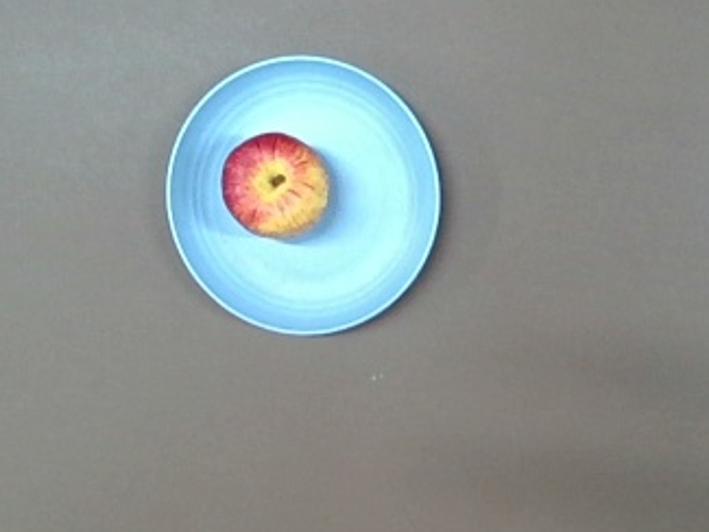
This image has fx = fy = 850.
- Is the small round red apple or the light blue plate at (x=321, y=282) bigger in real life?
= light blue plate
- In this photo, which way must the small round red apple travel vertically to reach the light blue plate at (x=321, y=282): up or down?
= down
